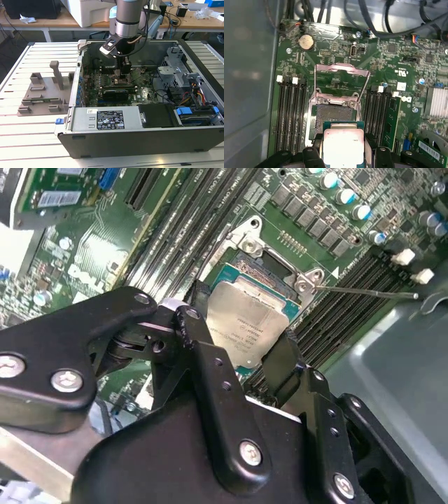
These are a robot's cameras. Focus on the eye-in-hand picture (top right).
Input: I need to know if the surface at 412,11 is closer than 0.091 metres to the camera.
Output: no
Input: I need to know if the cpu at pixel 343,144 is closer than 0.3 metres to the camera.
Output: yes
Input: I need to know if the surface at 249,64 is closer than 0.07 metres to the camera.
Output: no
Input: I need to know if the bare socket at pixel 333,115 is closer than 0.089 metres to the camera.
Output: no
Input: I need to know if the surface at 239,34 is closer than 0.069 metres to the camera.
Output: no
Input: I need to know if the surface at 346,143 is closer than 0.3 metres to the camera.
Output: yes
